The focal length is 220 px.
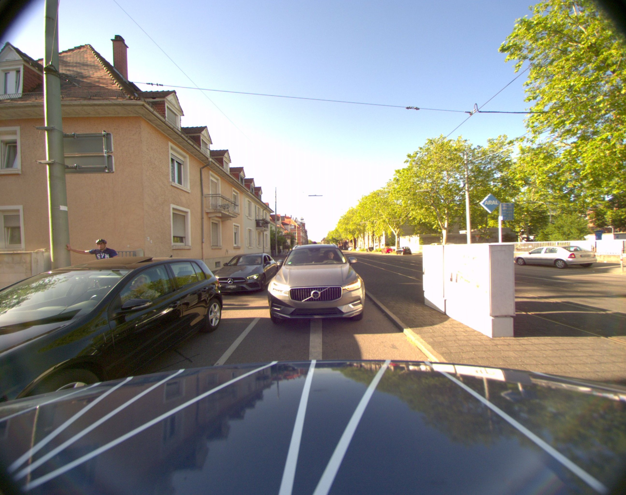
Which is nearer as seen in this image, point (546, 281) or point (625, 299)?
point (625, 299)

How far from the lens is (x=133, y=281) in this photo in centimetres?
278

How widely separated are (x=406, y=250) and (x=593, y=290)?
33242 millimetres

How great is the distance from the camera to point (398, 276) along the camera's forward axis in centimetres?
1125

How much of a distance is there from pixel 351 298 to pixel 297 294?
106 centimetres

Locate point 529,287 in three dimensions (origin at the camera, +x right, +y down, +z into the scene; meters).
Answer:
(7.29, 1.28, 7.45)

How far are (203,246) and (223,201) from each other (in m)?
5.00

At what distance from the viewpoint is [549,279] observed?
925 cm

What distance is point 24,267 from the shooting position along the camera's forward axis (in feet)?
19.0

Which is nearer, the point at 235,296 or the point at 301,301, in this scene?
the point at 301,301

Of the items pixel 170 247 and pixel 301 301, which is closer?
pixel 301 301

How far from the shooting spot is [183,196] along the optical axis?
12165mm

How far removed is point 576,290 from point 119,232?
16765 millimetres

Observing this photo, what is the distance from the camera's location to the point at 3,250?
31.0ft

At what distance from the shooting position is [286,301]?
3.84 m

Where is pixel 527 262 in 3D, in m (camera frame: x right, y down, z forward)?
(15.40, 0.90, 15.88)

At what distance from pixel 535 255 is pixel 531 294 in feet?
42.0

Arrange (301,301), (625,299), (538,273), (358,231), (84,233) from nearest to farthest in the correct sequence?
(301,301), (625,299), (84,233), (538,273), (358,231)

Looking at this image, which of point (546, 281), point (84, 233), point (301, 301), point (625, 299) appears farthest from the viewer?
point (84, 233)

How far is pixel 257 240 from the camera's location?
27.1m

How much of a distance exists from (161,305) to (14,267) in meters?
6.30

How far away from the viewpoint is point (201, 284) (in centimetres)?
408

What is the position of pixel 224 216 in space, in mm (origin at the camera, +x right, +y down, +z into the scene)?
(-6564, -2431, 16074)
